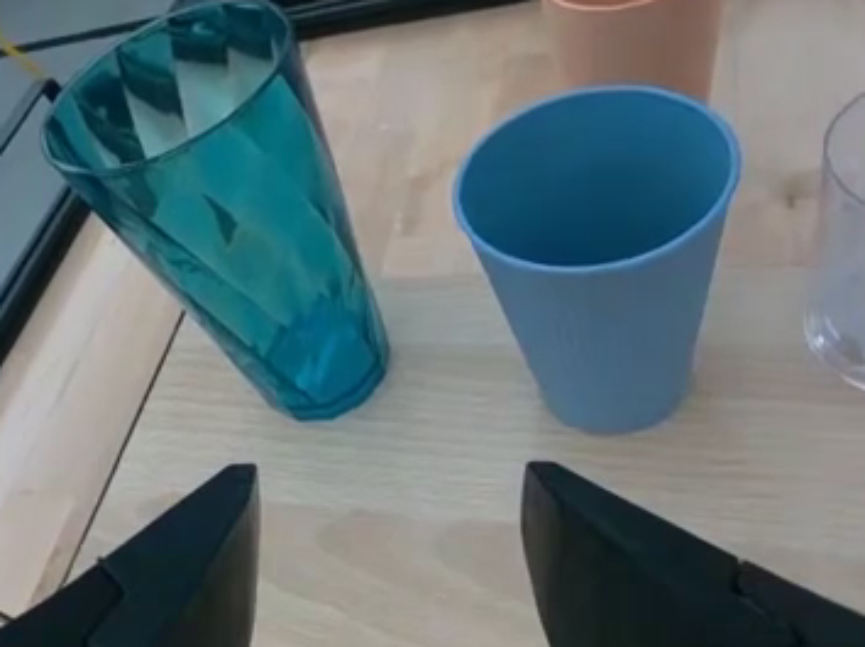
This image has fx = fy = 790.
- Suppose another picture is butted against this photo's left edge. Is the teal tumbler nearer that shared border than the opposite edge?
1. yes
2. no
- 1
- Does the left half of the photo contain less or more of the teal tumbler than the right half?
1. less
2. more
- 2
